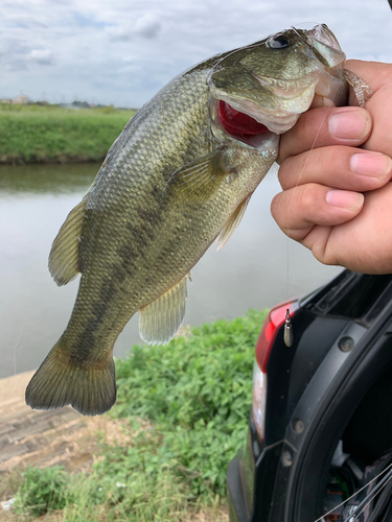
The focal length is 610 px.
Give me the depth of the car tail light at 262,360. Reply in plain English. The camera's distance to the car tail light at 262,360 comes out to 161.0cm.
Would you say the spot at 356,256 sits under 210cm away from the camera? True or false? True
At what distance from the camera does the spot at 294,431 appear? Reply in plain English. Seen from the camera, the spot at 294,431 lies at a depth of 151.4cm.
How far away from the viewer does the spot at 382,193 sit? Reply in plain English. The range from the camera to the spot at 382,193 is 106.3cm.
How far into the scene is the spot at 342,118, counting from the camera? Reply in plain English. The scene depth at the spot at 342,118 is 101.6cm.
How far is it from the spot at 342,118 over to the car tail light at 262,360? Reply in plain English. The distance separating the spot at 342,118 and the car tail light at 262,360 is roughly 78.2cm.
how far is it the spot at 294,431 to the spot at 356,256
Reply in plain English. The segment joining the spot at 294,431 and the spot at 356,256 has a length of 59.5cm.
